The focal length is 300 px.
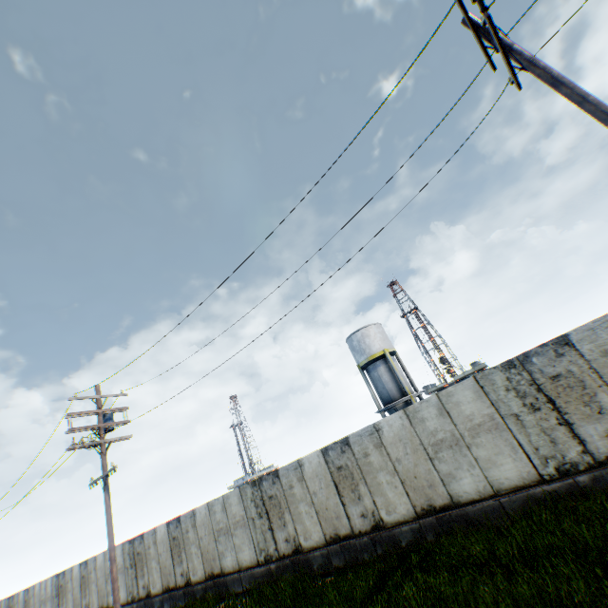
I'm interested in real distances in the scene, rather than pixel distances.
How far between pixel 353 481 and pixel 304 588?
331 cm

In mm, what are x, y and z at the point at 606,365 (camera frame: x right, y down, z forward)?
(7430, 1505, 7465)

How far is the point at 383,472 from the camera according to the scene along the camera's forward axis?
10125 millimetres

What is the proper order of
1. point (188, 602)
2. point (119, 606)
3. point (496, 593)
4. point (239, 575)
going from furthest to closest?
point (188, 602)
point (239, 575)
point (119, 606)
point (496, 593)

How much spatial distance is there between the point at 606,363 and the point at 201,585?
1789 cm

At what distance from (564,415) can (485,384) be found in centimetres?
182

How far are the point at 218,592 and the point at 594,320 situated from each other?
17.3 metres

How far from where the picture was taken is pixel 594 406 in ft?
24.5

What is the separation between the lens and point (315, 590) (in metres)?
9.34

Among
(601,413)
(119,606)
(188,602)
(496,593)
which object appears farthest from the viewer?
(188,602)

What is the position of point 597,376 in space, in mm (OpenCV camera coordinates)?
(7261, 1800, 7531)

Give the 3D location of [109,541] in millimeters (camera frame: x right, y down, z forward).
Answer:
(-7095, 8656, 11102)

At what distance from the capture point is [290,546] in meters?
11.7

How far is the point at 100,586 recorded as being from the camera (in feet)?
61.8

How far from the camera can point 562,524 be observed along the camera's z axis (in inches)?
253

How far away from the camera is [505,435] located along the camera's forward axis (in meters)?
8.39

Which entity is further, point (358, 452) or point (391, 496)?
point (358, 452)

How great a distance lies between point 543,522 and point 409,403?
21781 millimetres

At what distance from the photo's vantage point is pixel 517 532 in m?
6.69

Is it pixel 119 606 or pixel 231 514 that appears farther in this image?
pixel 231 514

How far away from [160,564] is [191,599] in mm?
3082

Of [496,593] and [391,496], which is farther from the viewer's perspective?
[391,496]

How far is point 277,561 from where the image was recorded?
11844mm
